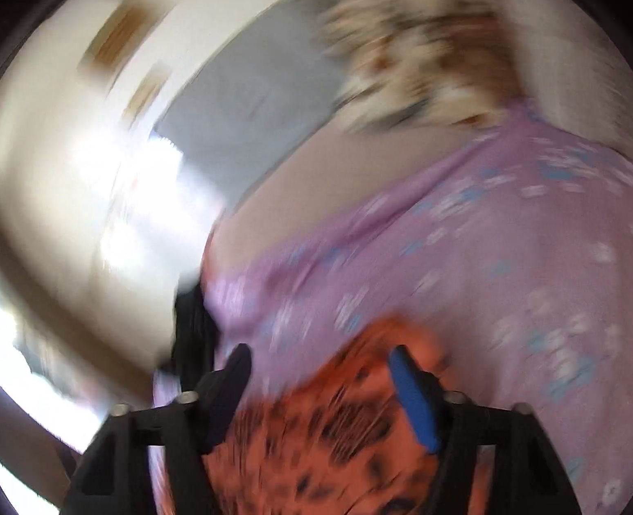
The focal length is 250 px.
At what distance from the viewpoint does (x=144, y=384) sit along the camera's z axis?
3.028 ft

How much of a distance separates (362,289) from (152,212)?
2.440 feet

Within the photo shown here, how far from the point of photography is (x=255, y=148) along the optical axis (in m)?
0.520

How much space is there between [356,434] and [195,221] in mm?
755

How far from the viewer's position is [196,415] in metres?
0.065

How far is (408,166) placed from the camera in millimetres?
363

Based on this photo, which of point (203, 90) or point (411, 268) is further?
point (203, 90)

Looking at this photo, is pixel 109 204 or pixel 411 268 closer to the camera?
pixel 411 268

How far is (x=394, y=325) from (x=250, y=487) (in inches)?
9.63

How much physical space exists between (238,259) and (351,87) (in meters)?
0.408

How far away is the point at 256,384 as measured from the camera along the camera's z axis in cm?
37.2

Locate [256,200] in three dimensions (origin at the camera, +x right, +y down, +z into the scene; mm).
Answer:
(-124, -121, 506)

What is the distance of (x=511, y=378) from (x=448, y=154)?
334 millimetres

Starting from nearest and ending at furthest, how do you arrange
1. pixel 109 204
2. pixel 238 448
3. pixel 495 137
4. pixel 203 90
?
1. pixel 238 448
2. pixel 495 137
3. pixel 203 90
4. pixel 109 204

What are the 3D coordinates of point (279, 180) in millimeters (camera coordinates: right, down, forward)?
(-74, -153, 483)

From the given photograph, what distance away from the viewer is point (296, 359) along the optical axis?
0.351 meters

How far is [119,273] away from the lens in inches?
32.52

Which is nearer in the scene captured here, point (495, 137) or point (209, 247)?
point (495, 137)

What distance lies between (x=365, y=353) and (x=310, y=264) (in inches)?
9.15

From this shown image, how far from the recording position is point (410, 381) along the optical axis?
0.085m

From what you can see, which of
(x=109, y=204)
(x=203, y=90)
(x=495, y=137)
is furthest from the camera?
(x=109, y=204)

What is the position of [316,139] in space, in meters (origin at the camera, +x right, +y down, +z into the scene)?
(0.000, -0.231, 0.456)

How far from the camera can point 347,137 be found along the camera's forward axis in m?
0.408
